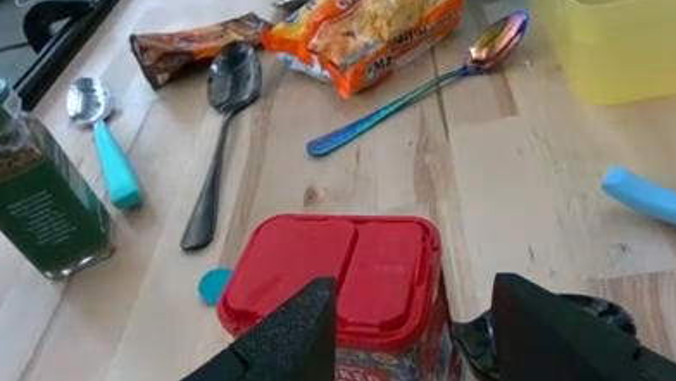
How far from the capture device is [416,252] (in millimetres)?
166

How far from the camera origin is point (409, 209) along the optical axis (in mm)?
296

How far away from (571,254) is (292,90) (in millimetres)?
245

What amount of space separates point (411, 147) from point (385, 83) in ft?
0.258

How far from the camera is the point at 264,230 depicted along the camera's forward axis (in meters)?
0.190

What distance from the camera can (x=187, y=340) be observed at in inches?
10.58

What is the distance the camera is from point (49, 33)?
625mm

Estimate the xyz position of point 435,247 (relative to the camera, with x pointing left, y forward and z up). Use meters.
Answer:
(-0.030, 0.171, -0.018)

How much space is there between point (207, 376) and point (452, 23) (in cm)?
38.3

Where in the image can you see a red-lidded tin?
(345, 299)

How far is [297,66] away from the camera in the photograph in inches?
16.84

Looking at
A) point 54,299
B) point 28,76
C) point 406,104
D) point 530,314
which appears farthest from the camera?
point 28,76

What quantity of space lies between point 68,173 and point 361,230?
0.200 metres

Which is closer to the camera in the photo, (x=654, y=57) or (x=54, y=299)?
(x=654, y=57)

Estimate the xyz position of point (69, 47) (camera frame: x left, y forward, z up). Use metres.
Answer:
(0.275, 0.587, 0.147)

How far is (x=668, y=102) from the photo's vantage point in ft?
1.002

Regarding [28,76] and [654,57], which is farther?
[28,76]

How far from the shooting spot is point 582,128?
308 mm
